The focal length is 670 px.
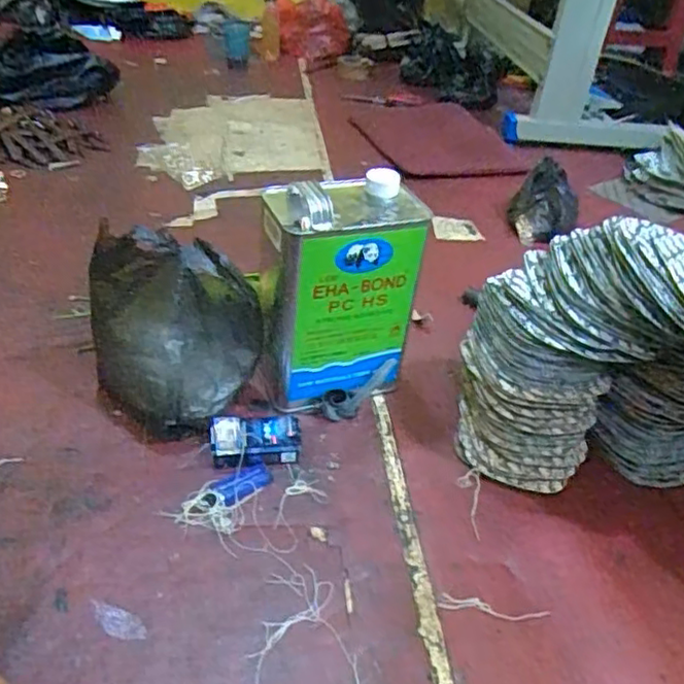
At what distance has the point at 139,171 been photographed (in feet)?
4.740

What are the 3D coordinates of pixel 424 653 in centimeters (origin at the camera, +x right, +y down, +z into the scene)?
(7.3, 27.3, 58.9)

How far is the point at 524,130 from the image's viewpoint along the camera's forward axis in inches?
67.68

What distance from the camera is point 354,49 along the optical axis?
7.774 ft

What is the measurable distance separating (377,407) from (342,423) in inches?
2.16

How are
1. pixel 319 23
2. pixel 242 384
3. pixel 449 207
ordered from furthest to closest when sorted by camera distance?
pixel 319 23, pixel 449 207, pixel 242 384

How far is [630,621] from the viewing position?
0.636 m

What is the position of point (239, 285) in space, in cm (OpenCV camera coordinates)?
(-11.3, -6.2, 74.4)

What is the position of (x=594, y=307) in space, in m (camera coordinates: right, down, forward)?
(0.249, -0.034, 0.661)

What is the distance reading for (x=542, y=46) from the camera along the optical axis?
2.041 m

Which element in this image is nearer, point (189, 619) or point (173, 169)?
point (189, 619)

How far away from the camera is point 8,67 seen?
1748 mm

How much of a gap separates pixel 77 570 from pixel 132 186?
96.7cm

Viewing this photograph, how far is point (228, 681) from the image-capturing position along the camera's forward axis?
55.5cm

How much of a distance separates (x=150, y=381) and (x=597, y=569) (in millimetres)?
515

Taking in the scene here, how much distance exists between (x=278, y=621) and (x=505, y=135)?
1.439m

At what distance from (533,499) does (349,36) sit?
201.9 cm

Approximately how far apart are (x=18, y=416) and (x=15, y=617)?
27.7cm

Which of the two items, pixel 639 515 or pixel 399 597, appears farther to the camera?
pixel 639 515

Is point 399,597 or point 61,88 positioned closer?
point 399,597

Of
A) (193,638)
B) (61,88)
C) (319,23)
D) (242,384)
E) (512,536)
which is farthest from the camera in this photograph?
(319,23)

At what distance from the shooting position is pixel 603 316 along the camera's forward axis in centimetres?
65.8

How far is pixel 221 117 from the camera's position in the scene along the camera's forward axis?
175.9 cm
